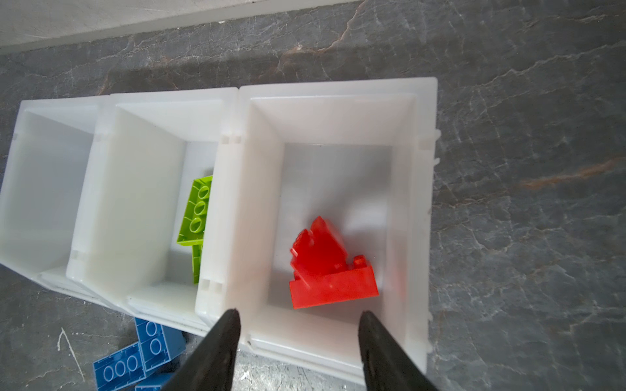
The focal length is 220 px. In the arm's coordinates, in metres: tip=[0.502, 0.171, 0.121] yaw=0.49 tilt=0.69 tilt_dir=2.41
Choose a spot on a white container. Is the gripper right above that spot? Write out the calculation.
White container: pixel (339, 90)
Going straight down, the gripper lands at: (321, 286)
Error right in the image ≈ 0.020 m
Error up in the image ≈ 0.113 m
Image right, in the arm's axes = (cos(yaw), sin(yaw)) = (cos(0.49), sin(0.49)) = (0.882, 0.471)
Image up, in the arm's axes = (-sin(yaw), cos(yaw)) = (-0.471, 0.882)
Move = error right × image right + error up × image up = 0.020 × (0.882, 0.471) + 0.113 × (-0.471, 0.882) = (-0.036, 0.109) m
New position = tip + move = (0.502, 0.171) + (-0.036, 0.109) = (0.466, 0.280) m
Length of the move = √((-0.036)² + 0.109²) = 0.115 m
Lined up (within 0.02 m)? 0.115 ≥ 0.02, so no
